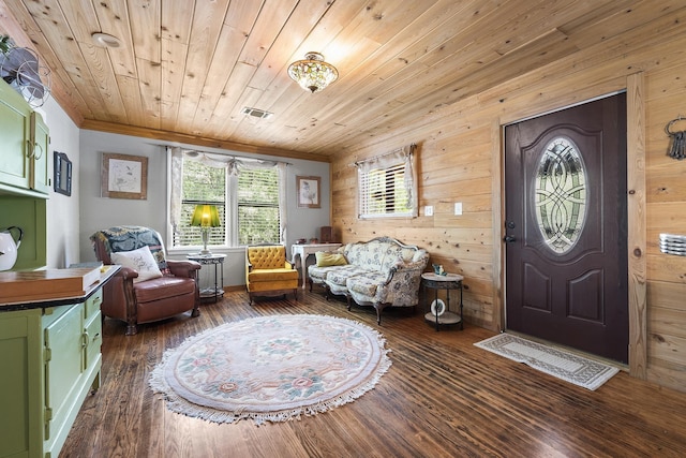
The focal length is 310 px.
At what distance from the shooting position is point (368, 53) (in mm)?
2473

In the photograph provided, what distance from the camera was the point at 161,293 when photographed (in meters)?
3.39

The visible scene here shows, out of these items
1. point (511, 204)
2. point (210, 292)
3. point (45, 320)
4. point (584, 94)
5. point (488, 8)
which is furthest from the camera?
point (210, 292)

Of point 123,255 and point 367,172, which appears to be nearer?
point 123,255

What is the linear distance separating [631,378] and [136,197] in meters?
5.72

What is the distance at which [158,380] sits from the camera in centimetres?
224

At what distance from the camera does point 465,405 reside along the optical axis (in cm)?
191

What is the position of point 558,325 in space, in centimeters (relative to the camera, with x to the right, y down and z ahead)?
(188, 84, 273)

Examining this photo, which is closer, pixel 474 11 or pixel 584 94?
pixel 474 11

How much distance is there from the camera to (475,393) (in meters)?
2.05

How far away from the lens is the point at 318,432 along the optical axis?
1.68 metres

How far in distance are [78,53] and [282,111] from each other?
1856 millimetres

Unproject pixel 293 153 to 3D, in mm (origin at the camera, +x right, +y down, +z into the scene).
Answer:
(-907, -1366, 5707)

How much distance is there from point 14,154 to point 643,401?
3741 millimetres

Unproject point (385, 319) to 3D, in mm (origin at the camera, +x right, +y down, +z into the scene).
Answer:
(496, 1054, 3670)

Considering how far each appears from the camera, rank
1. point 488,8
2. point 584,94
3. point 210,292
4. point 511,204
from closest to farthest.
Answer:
point 488,8, point 584,94, point 511,204, point 210,292

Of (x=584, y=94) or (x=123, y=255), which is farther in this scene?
(x=123, y=255)

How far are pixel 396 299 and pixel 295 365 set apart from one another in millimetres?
1492

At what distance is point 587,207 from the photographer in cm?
253

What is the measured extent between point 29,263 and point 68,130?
8.70 feet

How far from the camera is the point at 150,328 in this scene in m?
3.37

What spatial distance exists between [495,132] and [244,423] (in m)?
3.24

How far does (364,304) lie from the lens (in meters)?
3.72
